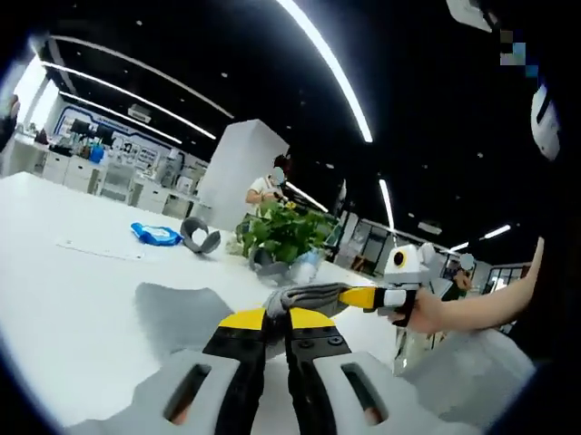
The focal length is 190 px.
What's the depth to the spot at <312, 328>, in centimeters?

8.0 centimeters

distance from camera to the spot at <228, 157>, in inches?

136.1 inches

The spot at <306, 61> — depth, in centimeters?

175.1 centimeters

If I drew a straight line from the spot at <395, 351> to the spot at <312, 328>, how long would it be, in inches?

19.8 inches

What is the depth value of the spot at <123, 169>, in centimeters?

180.3 centimeters

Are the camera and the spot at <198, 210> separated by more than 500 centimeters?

nope

